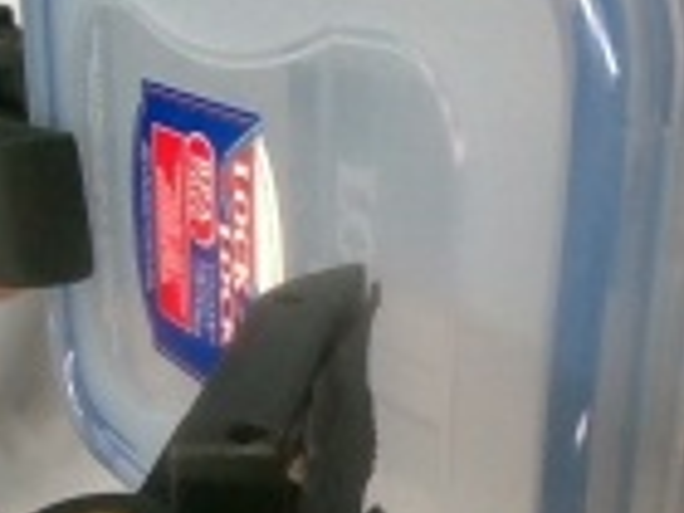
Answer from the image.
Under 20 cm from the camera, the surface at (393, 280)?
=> Yes
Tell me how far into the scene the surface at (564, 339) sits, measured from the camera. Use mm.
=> 73 mm
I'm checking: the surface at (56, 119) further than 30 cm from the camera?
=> No
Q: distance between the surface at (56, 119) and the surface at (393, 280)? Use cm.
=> 10.1 cm
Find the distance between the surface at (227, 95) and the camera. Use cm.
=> 11.9 cm
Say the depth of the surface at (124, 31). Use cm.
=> 14.9 cm
